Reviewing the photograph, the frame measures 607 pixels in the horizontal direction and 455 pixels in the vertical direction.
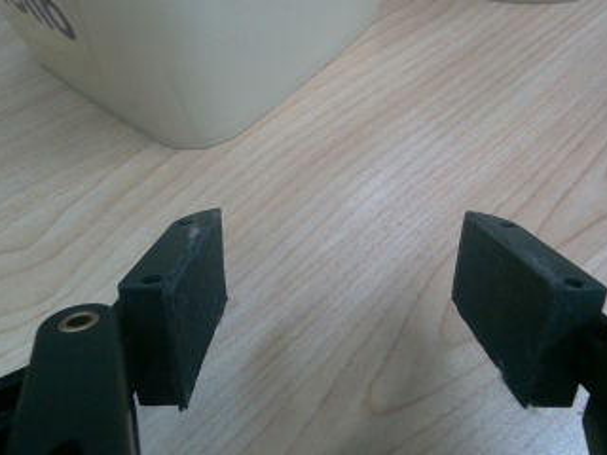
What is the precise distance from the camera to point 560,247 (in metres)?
0.130

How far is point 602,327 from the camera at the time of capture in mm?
68

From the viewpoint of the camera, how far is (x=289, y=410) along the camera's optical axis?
0.110 metres

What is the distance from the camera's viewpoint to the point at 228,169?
6.25 inches

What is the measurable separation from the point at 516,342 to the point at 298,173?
3.86 inches

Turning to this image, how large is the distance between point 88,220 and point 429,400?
12.9 cm

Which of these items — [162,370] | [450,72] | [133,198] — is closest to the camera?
[162,370]

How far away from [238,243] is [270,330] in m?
0.033

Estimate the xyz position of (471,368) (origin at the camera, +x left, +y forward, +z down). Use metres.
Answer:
(-0.046, 0.112, 0.039)

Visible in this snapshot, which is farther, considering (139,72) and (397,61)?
(397,61)

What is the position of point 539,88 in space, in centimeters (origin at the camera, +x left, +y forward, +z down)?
(-9.8, 17.0, -5.8)

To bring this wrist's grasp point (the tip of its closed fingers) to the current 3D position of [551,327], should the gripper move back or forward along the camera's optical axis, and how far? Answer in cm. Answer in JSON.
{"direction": "back", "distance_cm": 4.5}

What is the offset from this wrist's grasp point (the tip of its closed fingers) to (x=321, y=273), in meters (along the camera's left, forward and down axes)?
(0.004, 0.018, 0.007)

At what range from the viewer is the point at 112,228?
148mm

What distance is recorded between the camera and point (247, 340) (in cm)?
12.2

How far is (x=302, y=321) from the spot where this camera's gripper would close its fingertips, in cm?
2.5

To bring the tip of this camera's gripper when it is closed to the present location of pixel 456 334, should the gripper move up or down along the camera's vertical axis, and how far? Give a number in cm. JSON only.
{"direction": "down", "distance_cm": 2.3}

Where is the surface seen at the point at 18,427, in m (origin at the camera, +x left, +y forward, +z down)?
(0.032, 0.045, 0.022)

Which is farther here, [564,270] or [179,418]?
[179,418]

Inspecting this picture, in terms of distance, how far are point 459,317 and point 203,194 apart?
0.097 m

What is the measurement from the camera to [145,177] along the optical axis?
16.0 centimetres

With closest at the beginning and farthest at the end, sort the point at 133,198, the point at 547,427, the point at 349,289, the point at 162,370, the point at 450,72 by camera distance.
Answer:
the point at 162,370 → the point at 547,427 → the point at 349,289 → the point at 133,198 → the point at 450,72

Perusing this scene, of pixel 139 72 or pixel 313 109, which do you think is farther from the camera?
pixel 313 109

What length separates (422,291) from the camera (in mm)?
126

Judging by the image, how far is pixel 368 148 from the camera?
0.520 feet

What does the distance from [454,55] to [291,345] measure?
0.487 feet

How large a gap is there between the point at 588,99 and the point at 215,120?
0.149m
